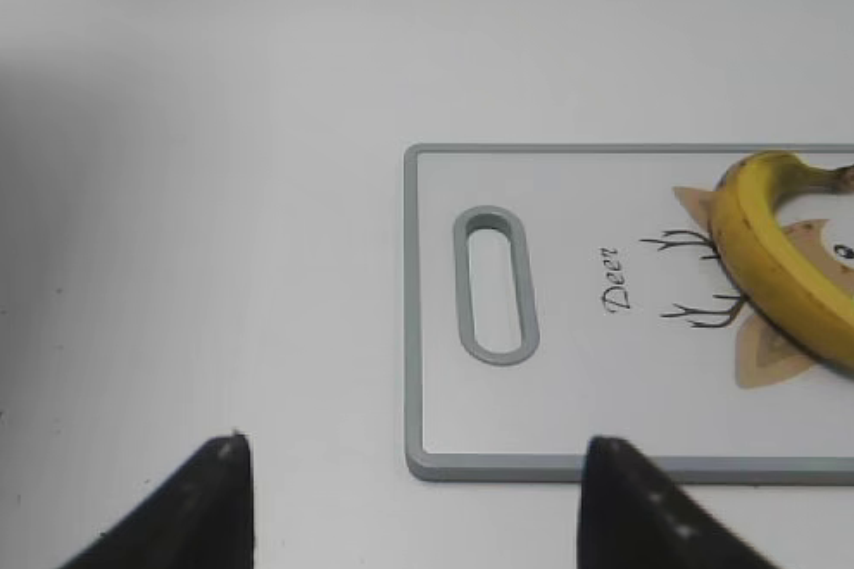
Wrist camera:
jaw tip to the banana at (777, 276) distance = 35.9 cm
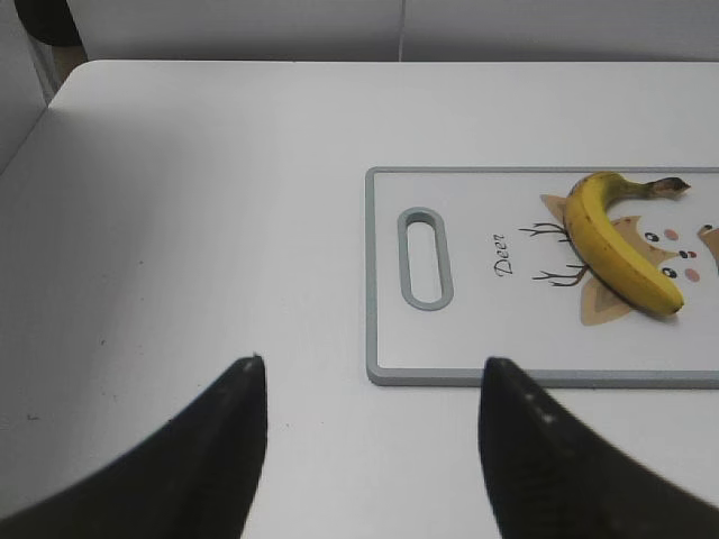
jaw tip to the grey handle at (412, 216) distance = 38.1 cm
